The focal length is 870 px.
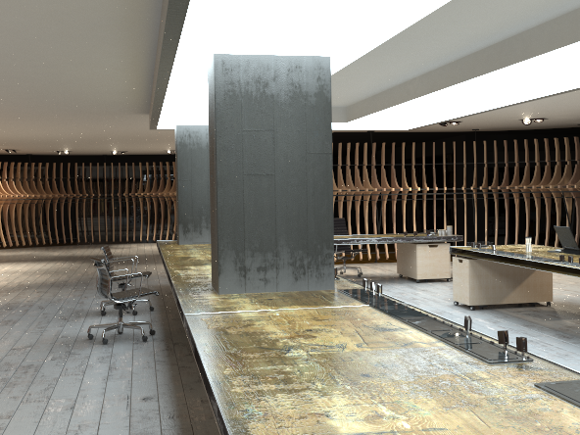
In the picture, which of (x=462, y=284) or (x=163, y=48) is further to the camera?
(x=462, y=284)

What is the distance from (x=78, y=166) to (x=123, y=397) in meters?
23.7

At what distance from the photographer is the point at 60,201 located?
27003 millimetres

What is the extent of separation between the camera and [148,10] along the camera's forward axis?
240 inches

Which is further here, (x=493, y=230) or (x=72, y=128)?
(x=493, y=230)

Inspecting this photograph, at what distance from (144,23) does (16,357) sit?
3.59 metres

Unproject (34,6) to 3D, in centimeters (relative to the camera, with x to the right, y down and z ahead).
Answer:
(-171, -142, 597)

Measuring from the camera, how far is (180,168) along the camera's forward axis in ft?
43.1

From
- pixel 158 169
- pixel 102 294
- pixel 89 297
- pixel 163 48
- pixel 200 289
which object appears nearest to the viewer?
pixel 163 48

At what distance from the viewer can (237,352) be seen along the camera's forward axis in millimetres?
4147

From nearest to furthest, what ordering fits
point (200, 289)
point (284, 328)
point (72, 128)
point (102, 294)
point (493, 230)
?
point (284, 328), point (200, 289), point (102, 294), point (72, 128), point (493, 230)

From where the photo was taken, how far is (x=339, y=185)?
1805 centimetres

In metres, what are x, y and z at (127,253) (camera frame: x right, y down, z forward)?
(-4.17, 0.92, 22.81)

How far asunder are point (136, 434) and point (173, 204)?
21.9 metres

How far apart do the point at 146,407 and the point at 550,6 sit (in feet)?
13.1

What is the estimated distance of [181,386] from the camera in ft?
22.5

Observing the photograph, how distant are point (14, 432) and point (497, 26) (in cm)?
454

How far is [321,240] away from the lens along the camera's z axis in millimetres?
6661

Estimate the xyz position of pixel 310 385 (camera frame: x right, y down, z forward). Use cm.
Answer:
(8, 65, 339)

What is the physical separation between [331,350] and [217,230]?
2.59 m

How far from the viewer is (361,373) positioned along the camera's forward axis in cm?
358

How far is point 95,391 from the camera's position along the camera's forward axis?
6776mm
